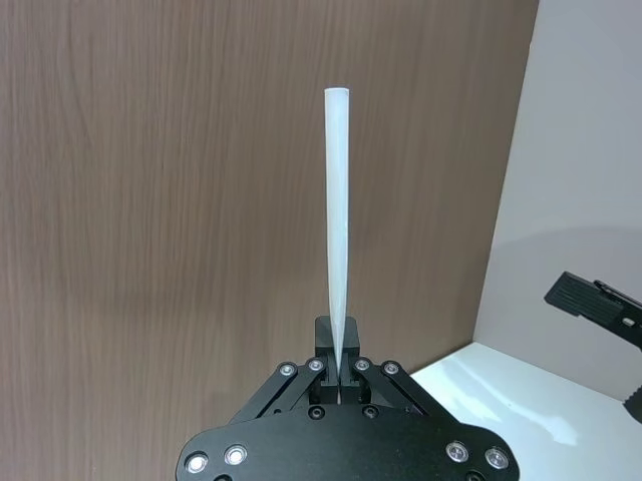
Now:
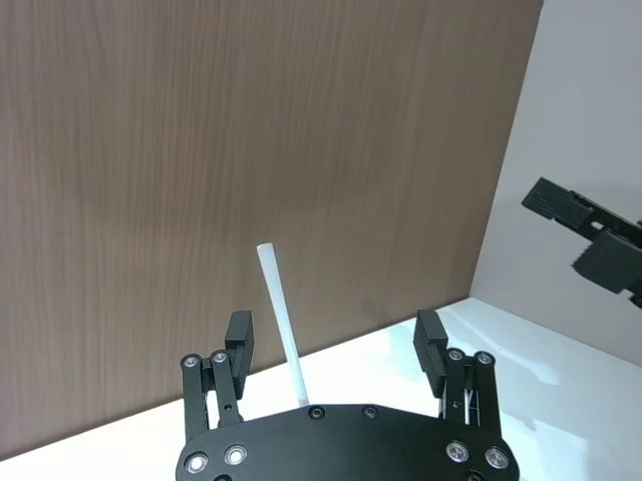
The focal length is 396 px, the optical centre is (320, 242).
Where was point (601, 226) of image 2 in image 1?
[632, 323]
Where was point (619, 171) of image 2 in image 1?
[619, 216]
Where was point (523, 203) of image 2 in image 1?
[546, 298]
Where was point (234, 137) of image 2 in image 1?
[228, 212]
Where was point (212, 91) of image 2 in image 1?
[205, 168]
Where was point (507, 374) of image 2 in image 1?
[518, 431]
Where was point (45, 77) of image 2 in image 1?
[25, 173]
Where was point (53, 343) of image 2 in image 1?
[30, 453]
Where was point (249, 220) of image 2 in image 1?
[246, 295]
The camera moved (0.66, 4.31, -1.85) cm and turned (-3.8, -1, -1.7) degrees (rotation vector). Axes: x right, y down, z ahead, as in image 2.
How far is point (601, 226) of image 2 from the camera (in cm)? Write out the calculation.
Match in image 1: (632, 323)
Lens distortion: small
With the camera's turn undone = (632, 323) rotated by (3.8, 1, 1.7) degrees = (637, 306)
Shift in y = 306 - 226 = 80 px
Pixels from centre = 306 - 242 = 64 px
Depth = (focal length × move down - pixels from centre × move ahead) / shift = (396 × 4.31 - 64 × (-1.85)) / 80 = (1706.76 - (-118.4)) / 80 = 1825.16 / 80 = 22.8 cm
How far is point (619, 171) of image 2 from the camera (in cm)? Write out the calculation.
Match in image 1: (619, 216)
Lens distortion: small
With the camera's turn undone = (619, 216) rotated by (3.8, 1, 1.7) degrees = (633, 198)
Shift in y = 198 - 171 = 27 px
Pixels from centre = 198 - 242 = -44 px
Depth = (focal length × move down - pixels from centre × move ahead) / shift = (396 × 4.31 - (-44) × (-1.85)) / 27 = (1706.76 - 81.4) / 27 = 1625.36 / 27 = 60.2 cm
